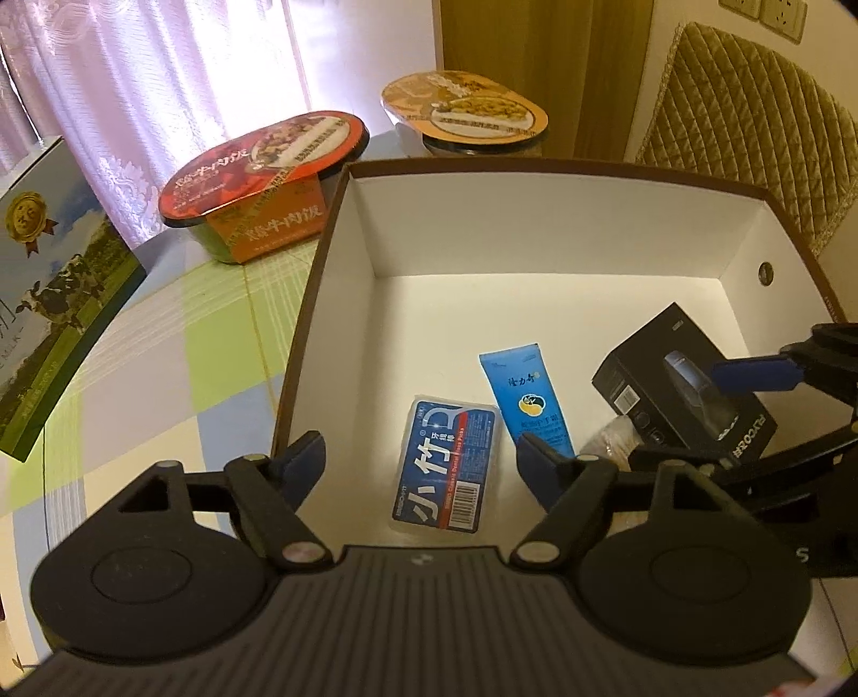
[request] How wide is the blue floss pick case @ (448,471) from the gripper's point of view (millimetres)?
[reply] 52 millimetres
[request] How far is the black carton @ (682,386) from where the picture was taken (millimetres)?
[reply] 217 millimetres
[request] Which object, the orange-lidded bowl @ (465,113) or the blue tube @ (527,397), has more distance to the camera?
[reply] the orange-lidded bowl
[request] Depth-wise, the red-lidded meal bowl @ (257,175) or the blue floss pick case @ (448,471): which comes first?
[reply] the blue floss pick case
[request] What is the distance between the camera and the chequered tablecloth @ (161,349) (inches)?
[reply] 12.6 inches
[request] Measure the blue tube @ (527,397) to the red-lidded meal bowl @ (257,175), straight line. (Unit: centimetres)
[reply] 27.9 centimetres
